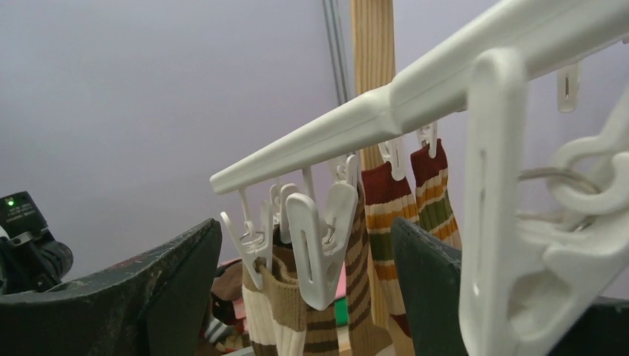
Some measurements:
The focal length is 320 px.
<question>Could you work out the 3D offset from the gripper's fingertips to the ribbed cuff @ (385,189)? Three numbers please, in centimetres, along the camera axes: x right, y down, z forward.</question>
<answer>(8.1, -1.0, 20.0)</answer>
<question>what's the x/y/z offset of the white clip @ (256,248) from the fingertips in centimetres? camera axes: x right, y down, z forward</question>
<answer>(-3.0, 1.9, 3.7)</answer>
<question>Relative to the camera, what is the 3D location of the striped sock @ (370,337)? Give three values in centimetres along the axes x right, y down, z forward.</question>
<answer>(6.0, 16.9, 34.2)</answer>
